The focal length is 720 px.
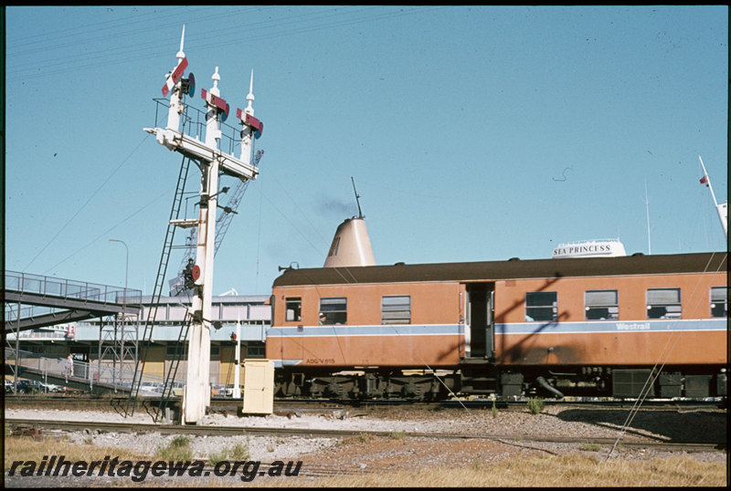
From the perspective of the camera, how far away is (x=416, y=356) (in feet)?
68.0

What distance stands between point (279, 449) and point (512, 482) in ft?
19.4

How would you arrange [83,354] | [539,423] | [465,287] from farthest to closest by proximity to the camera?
[83,354]
[465,287]
[539,423]

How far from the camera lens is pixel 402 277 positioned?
69.4 ft

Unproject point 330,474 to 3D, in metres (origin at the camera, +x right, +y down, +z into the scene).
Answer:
(-0.55, 3.56, 11.14)

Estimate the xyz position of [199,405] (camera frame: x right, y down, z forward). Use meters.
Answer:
(-4.36, 4.22, 18.88)

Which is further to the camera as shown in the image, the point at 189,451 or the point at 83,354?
the point at 83,354

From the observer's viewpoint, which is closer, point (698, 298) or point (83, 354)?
point (698, 298)

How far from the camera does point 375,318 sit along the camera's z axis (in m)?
21.2

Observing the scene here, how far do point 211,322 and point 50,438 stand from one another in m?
5.49

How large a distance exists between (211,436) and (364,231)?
11614mm

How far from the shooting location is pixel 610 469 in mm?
10836

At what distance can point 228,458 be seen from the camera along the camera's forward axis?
13.1 meters

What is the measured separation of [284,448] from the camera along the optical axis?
47.5ft

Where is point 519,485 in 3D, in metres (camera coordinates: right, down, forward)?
(2.10, 3.27, 9.78)

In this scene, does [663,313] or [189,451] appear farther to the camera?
[663,313]

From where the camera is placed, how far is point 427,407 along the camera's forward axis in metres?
20.0

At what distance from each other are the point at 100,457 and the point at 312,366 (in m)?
9.69

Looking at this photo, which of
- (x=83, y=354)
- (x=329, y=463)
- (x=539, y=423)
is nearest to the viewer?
(x=329, y=463)

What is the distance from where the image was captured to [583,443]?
1378 cm

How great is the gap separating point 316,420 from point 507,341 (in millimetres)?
5697

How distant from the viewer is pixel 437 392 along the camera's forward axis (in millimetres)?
21094

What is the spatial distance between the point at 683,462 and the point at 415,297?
10.4 metres
